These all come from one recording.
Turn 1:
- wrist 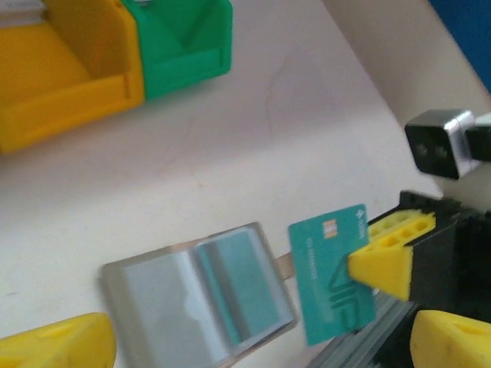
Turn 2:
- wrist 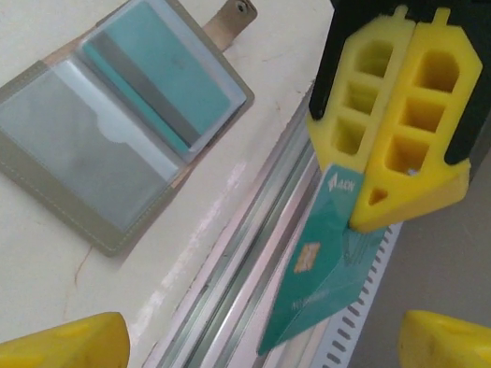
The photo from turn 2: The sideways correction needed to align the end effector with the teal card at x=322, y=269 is 0.018 metres right.
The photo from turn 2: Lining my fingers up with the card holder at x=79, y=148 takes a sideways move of 0.103 metres left.
